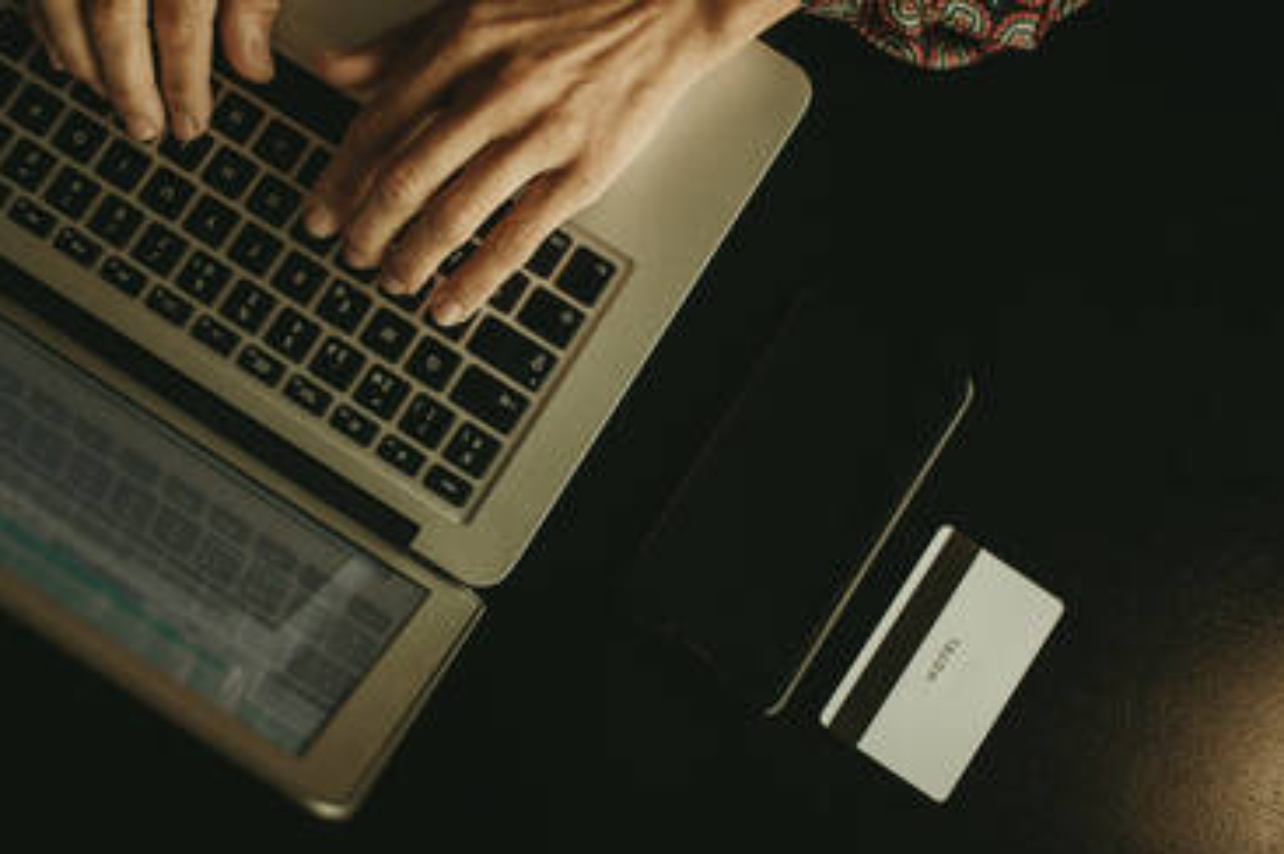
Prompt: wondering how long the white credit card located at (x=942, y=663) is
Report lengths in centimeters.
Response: Roughly 8.3cm.

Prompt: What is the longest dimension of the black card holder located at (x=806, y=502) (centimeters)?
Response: 14.4cm, roughly.

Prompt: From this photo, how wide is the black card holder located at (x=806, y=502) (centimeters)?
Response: Somewhere near 8.5cm.

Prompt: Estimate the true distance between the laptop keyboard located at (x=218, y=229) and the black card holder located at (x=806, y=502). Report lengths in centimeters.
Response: I'd say 23.1cm.

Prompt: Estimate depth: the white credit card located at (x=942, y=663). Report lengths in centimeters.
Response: It's roughly 54.3cm from the lens.

